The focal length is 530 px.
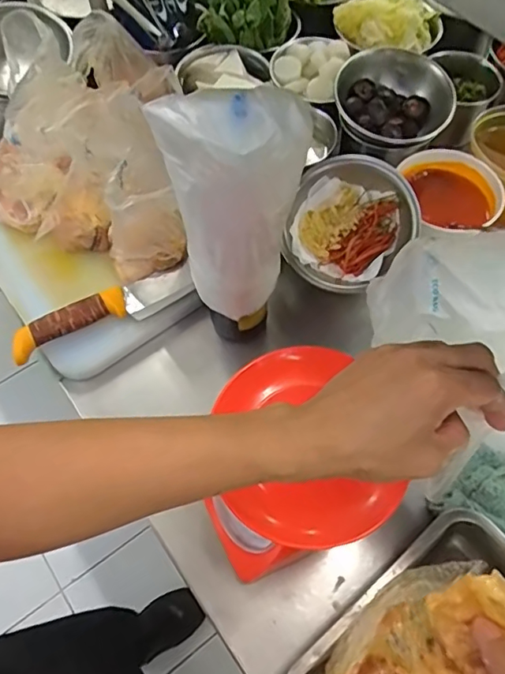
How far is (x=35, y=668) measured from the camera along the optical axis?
521 mm

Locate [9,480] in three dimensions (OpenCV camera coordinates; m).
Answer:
(-0.132, 0.077, 0.285)

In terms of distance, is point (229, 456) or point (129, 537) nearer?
point (229, 456)

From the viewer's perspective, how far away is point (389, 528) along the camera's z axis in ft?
1.825

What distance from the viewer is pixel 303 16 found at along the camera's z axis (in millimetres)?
806

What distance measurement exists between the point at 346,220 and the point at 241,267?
216mm

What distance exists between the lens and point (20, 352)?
607 mm

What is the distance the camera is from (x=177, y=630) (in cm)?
125.1

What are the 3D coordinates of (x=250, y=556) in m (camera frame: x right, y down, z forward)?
(-0.002, 0.206, 0.495)

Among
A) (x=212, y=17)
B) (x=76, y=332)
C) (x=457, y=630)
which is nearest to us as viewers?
(x=457, y=630)

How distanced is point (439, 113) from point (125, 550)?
124.0 centimetres

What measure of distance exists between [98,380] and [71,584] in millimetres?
935

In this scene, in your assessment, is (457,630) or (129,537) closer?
(457,630)

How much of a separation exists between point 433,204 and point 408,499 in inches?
18.14

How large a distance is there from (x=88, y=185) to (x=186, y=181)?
254 mm

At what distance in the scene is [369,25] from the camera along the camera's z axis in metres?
0.768

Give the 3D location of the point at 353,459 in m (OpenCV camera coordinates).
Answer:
(0.060, 0.073, 0.314)

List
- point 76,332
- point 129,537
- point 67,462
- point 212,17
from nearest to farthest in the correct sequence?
point 67,462, point 76,332, point 212,17, point 129,537

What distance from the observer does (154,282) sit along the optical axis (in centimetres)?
69.3

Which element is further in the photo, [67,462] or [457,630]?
[457,630]

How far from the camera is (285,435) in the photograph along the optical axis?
0.319 meters

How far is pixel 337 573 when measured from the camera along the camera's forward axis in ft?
1.774

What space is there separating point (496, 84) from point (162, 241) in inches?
21.92
